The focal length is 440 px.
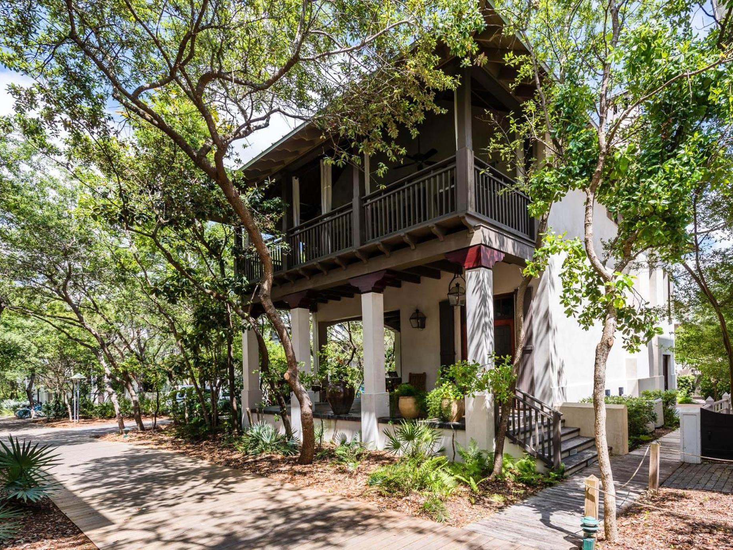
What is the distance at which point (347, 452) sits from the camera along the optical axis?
8.43 meters

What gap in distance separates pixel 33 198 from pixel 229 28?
31.2 ft

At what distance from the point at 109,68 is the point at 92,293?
10.5 meters

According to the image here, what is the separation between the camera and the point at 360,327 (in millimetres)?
27529

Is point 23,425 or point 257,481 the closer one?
point 257,481

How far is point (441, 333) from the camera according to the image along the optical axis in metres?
11.3

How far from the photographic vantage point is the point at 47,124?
26.4 feet

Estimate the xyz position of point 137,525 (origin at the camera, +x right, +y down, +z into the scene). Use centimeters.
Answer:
(-307, 334, 590)

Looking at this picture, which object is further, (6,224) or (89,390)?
(89,390)

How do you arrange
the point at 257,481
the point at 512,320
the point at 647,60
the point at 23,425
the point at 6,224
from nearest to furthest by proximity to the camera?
1. the point at 647,60
2. the point at 257,481
3. the point at 512,320
4. the point at 6,224
5. the point at 23,425

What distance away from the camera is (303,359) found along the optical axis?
10.9 metres

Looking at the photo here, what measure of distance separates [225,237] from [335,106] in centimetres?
549

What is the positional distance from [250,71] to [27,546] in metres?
7.92

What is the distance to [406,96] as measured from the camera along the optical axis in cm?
853

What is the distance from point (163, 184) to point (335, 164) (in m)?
4.49

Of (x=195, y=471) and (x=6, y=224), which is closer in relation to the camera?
(x=195, y=471)

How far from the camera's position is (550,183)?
552 centimetres

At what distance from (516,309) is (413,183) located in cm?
305

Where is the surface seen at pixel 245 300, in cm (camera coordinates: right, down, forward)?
(-345, 72, 1260)

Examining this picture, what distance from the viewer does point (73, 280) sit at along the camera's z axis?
47.2ft

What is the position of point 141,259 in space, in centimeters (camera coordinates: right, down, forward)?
(-700, -47, 1375)

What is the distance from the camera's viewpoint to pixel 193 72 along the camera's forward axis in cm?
902

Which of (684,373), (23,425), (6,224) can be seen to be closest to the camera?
(6,224)
